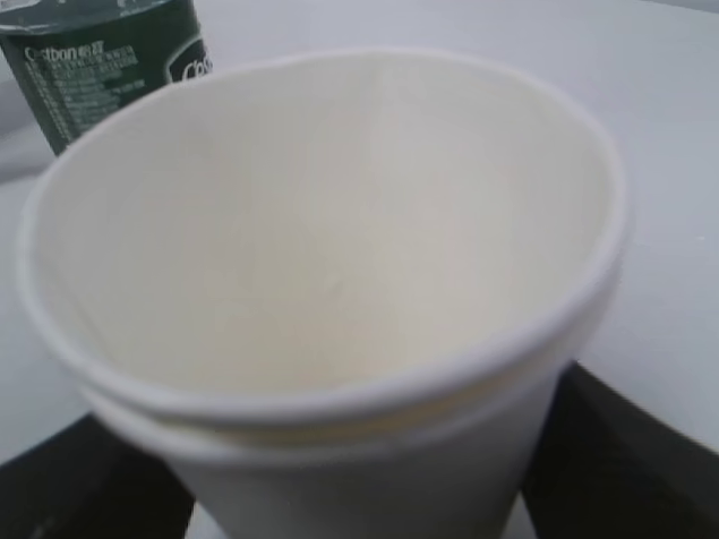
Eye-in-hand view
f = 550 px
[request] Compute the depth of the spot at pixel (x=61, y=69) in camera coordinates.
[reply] 15.7 cm.
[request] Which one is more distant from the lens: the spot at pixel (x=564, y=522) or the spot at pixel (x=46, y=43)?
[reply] The spot at pixel (x=46, y=43).
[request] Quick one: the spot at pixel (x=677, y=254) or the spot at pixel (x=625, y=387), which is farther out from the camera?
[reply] The spot at pixel (x=677, y=254).
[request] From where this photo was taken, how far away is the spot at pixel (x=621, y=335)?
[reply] 15.1 cm.
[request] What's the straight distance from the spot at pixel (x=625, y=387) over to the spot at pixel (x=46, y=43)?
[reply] 17.7 cm.
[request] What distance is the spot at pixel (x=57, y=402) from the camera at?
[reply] 15.9 cm.
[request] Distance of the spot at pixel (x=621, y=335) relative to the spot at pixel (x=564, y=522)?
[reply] 8.0 cm.
